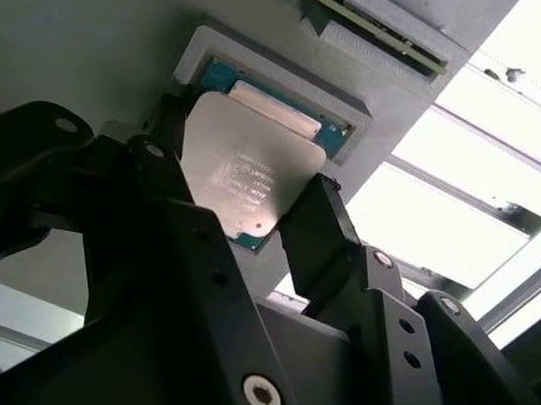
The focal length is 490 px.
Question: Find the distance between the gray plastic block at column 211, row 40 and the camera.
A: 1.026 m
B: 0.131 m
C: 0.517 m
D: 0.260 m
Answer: B: 0.131 m

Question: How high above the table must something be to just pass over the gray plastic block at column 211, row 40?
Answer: 0.016 m

